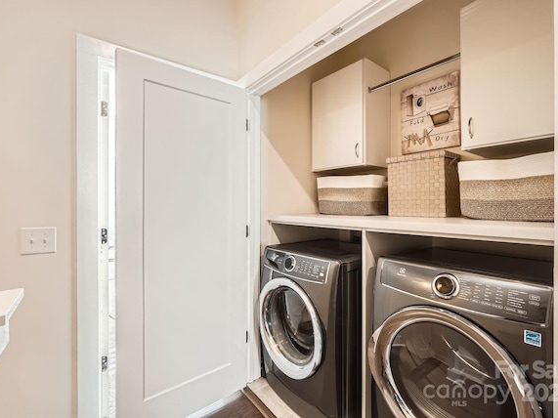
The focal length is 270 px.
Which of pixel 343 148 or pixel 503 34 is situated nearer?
pixel 503 34

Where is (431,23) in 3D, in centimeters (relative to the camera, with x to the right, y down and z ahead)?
(97, -118, 170)

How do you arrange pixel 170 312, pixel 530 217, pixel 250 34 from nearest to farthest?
pixel 530 217 → pixel 170 312 → pixel 250 34

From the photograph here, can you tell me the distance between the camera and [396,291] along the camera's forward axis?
3.65 feet

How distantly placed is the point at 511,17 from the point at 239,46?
154 cm

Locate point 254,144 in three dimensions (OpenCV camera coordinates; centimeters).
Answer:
(-17, -44, 184)

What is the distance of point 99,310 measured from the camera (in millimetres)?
1456

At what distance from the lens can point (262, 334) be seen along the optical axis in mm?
1789

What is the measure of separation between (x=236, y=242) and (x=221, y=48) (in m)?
1.33

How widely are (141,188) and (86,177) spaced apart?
284 mm

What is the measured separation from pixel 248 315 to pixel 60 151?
56.6 inches

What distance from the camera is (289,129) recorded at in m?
2.05

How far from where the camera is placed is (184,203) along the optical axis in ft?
5.11

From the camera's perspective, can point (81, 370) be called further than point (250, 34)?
No

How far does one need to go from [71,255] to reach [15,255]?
208mm

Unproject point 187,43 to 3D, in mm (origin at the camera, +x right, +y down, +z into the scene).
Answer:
(-580, -1048, 1714)

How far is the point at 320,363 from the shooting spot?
4.54 feet

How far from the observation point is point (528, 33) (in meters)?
1.07

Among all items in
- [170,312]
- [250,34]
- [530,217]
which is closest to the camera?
[530,217]

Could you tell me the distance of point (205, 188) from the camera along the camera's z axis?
5.37 ft

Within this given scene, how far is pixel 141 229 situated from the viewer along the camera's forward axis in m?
1.42

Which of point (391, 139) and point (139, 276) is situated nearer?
point (139, 276)

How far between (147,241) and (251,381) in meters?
1.21
